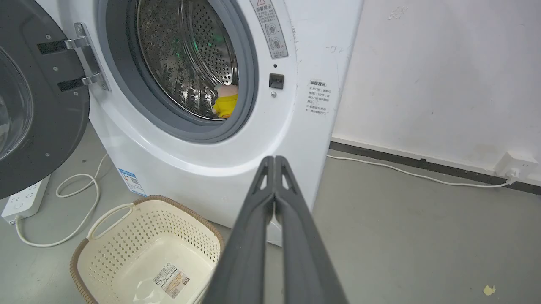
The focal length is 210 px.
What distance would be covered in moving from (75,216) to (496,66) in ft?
4.625

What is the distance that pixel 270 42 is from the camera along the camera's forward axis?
0.287 metres

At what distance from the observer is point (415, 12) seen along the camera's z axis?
1.931 feet

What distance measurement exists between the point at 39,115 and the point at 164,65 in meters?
0.278

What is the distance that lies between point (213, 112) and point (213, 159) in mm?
190

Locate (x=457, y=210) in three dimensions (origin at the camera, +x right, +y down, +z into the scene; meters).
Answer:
(0.659, 0.216, 0.693)

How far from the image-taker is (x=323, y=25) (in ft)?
0.780

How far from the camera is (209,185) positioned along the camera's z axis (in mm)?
505

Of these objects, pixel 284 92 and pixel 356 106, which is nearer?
pixel 284 92

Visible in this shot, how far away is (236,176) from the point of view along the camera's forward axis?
0.448 m

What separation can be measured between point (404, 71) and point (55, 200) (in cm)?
129.9

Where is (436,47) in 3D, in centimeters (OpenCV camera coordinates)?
(51.7, -31.4, 61.3)

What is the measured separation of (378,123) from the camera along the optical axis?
0.810 m

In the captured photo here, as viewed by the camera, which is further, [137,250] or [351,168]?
[351,168]

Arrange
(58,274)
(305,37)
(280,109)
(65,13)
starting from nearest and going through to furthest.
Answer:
(305,37) < (280,109) < (65,13) < (58,274)

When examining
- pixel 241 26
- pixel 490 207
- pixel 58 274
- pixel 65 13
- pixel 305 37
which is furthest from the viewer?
pixel 490 207

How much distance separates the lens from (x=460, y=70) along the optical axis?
0.624m

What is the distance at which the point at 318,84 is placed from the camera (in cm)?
27.8

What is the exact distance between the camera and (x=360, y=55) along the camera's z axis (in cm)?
70.1

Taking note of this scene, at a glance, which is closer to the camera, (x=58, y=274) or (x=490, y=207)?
(x=58, y=274)

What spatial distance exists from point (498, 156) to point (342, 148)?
562mm

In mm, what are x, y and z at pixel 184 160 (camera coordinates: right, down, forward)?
(-211, 28, 515)

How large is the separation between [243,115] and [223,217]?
0.339 meters
